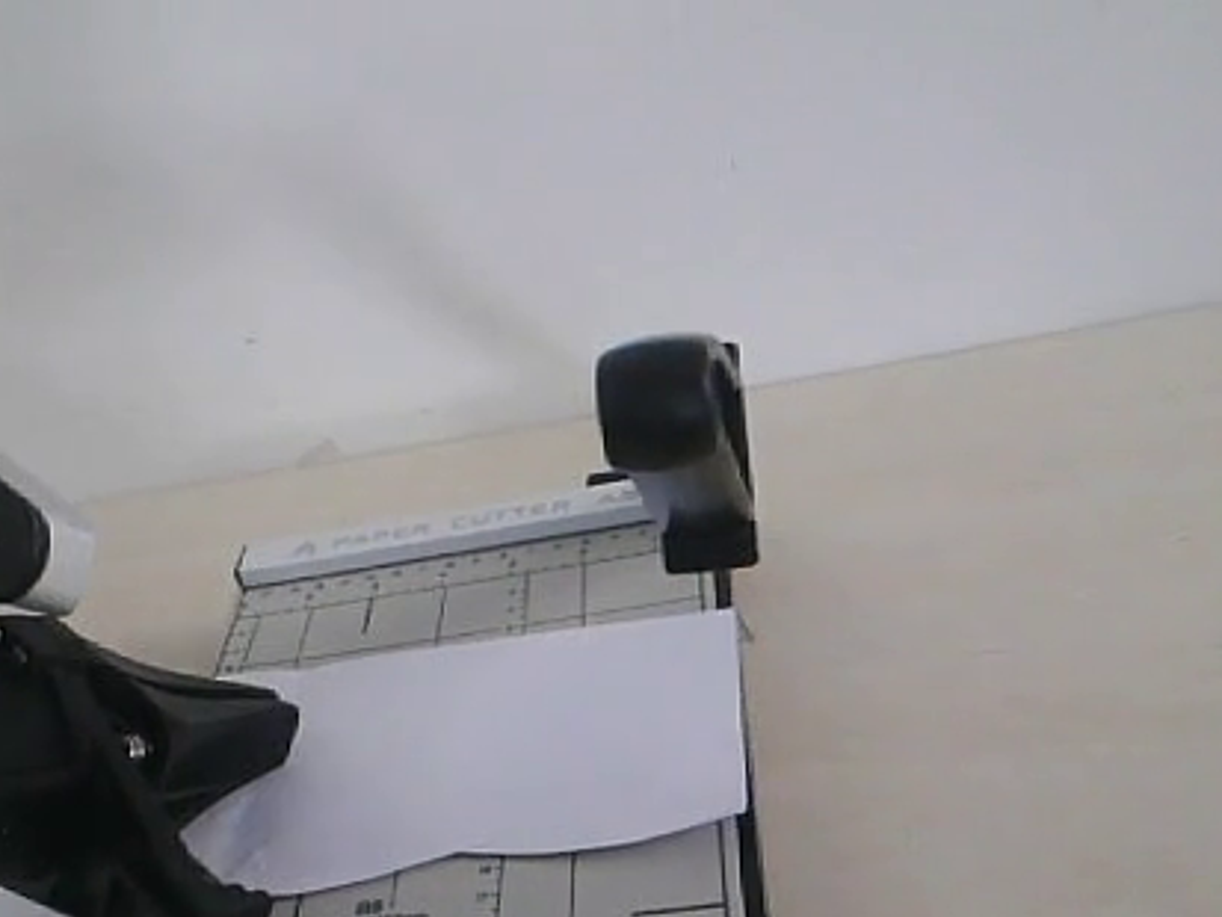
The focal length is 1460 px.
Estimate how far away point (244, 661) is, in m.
0.512
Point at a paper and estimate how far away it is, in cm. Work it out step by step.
Position in the image: (596, 738)
Opposite edges: (246, 787), (741, 716)
Apparent size = sqrt((741 - 246)**2 + (787 - 716)**2) = 500 px
Real size ~ 15.2 cm
Depth = focal length * real size / apparent size = 1460 * 15.2 / 500 = 44.4 cm
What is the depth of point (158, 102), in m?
0.601
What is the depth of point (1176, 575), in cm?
48.3
